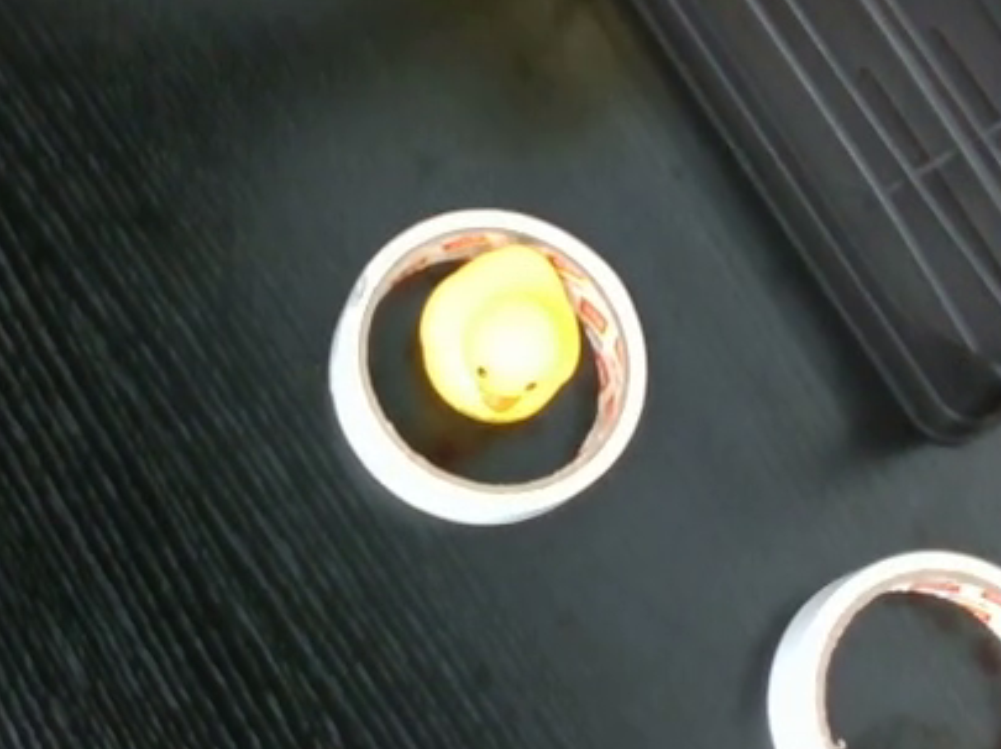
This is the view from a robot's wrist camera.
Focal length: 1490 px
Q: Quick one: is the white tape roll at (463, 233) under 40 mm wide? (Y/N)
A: N.
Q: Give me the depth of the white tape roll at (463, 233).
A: 0.461 m.
